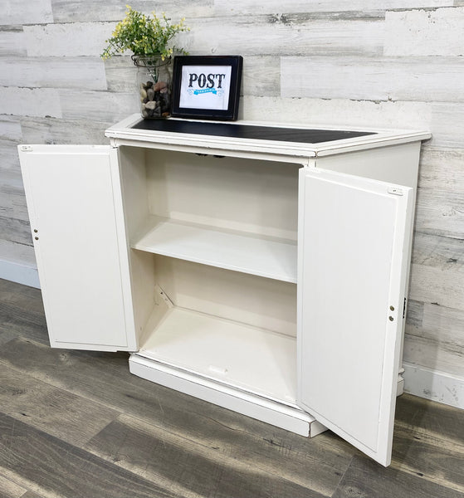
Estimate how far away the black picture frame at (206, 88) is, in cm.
190.2
